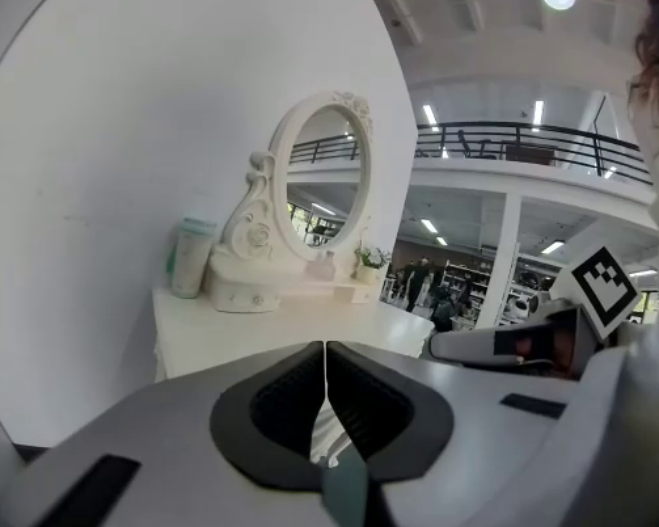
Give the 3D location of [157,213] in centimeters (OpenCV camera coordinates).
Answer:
(-39.8, -11.0, 36.2)

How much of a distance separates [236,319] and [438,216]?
5.004 metres

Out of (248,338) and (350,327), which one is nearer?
(248,338)

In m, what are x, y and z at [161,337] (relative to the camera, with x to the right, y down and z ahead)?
(-0.272, 0.127, 0.258)

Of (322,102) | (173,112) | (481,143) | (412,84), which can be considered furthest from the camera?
(412,84)

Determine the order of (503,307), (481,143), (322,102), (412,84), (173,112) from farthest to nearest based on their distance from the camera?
(412,84) → (481,143) → (503,307) → (322,102) → (173,112)

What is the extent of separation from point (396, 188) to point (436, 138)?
2.957m

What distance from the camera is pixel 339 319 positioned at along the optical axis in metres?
0.625

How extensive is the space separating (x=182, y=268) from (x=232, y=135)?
0.363 meters

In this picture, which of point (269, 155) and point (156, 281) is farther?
point (269, 155)

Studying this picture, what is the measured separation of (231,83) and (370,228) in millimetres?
820

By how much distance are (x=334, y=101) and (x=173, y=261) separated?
72.7 centimetres

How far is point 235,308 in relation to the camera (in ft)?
1.400

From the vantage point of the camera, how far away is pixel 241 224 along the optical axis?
0.495m

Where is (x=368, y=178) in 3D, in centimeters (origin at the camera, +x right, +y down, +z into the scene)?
(18.6, -39.4, 86.4)

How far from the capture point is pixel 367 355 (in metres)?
0.088

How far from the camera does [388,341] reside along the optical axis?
1.776 ft

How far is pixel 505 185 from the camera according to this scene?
214.0 cm

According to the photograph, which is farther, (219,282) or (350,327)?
(350,327)

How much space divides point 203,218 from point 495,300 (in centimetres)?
314.7

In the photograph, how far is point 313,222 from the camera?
74.1 cm

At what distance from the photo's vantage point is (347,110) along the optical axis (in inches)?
25.50

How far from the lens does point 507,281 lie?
2123 mm
